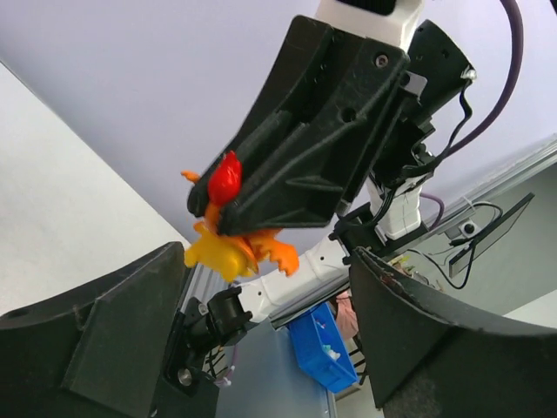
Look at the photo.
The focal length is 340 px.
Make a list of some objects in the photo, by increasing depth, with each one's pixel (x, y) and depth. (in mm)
black monitor: [497, 229]; 761 mm
blue plastic bin: [313, 330]; 915 mm

